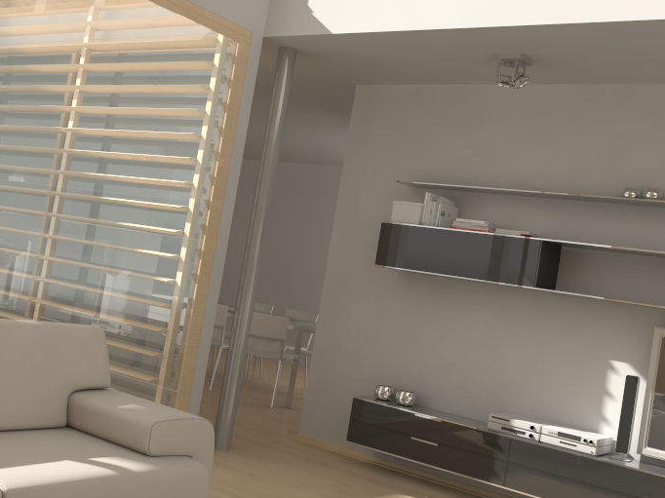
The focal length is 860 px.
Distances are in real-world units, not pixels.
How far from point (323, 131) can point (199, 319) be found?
152 inches

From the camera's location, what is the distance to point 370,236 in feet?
20.7

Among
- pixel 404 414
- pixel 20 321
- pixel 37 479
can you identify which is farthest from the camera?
pixel 404 414

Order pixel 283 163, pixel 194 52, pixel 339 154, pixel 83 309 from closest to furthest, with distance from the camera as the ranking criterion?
pixel 83 309 < pixel 194 52 < pixel 339 154 < pixel 283 163

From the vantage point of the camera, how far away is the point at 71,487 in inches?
118

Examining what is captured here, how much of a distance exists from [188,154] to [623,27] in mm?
2603

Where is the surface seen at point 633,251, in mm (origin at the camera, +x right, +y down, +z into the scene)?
(1741, 17, 4899)

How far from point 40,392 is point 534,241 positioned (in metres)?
2.94

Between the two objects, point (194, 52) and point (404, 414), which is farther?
point (404, 414)

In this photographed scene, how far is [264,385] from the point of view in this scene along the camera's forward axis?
9.15m

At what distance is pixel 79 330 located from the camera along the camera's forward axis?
386 centimetres

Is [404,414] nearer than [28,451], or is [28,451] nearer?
[28,451]

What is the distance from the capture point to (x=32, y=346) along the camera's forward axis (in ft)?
11.9

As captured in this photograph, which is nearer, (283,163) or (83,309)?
(83,309)

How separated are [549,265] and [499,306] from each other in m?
0.50

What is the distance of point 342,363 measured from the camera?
6.30 meters

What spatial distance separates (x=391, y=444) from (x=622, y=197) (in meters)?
2.15

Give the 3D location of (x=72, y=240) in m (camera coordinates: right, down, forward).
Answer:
(-1.38, -0.05, 4.73)

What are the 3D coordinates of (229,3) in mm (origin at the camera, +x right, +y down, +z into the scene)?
(-634, -1523, 5406)

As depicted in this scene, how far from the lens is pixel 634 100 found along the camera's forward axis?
5202 mm

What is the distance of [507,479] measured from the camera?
5083mm

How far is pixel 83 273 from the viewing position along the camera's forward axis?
15.8ft

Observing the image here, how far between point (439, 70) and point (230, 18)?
4.58 ft
